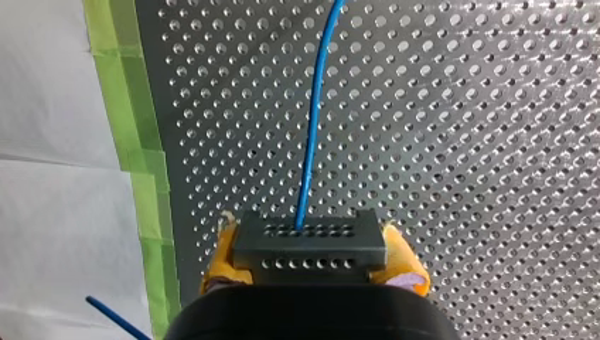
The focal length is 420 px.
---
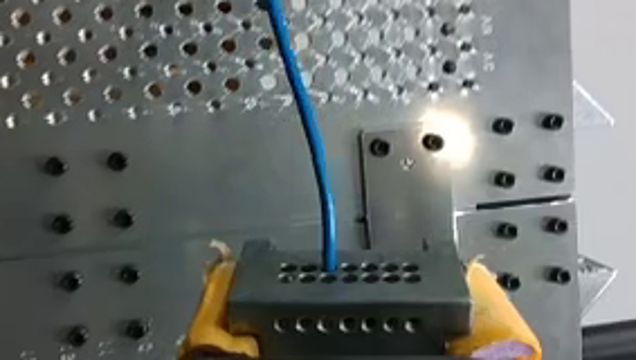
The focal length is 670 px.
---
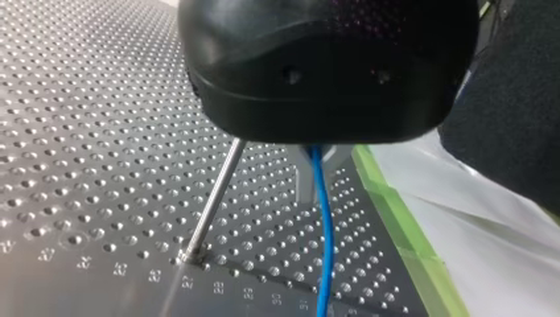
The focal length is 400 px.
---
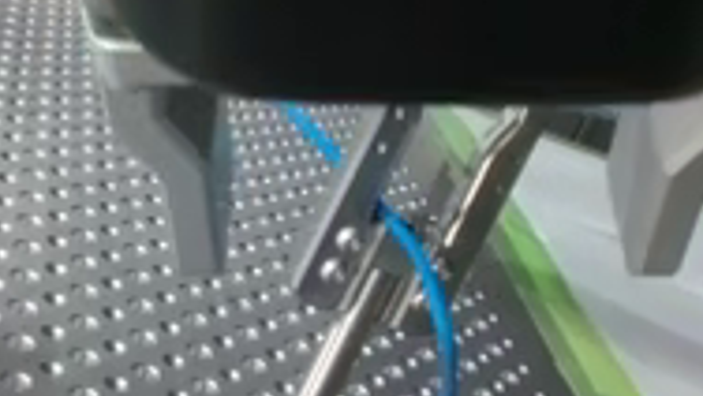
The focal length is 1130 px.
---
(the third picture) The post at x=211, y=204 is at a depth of 24.6 cm.
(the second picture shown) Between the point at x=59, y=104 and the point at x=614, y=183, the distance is 32.7 cm.
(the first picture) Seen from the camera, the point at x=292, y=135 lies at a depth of 41.3 cm.
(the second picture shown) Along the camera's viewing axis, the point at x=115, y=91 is 35.7 cm out.
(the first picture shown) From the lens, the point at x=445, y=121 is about 38.3 cm away.
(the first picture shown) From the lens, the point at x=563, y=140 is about 37.8 cm away.
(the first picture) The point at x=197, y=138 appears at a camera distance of 42.4 cm.
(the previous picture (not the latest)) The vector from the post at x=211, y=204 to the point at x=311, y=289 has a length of 10.3 cm.
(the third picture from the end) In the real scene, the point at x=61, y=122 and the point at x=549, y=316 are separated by 29.3 cm, point to point.
